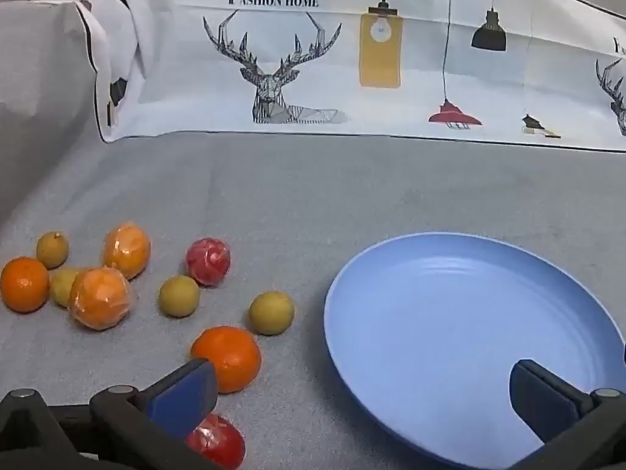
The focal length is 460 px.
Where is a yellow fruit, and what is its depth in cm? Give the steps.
Position in the image: (273, 310)
Edges: (248, 313), (294, 313)
Span in the image = 294 - 248 = 46 px
Physical span ≈ 2.9 cm
Distance = focal length * physical span / span in the image = 460 * 2.9 / 46 = 29.0 cm
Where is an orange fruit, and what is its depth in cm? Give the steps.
Position in the image: (229, 348)
Edges: (207, 328), (250, 382)
Span in the image = sqrt((250 - 207)^2 + (382 - 328)^2) = 69 px
Physical span ≈ 3.7 cm
Distance = focal length * physical span / span in the image = 460 * 3.7 / 69 = 24.7 cm
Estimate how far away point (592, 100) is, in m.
0.696
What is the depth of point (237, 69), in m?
0.567
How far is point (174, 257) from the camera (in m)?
0.320
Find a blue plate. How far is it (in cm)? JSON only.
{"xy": [428, 321], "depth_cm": 30.0}
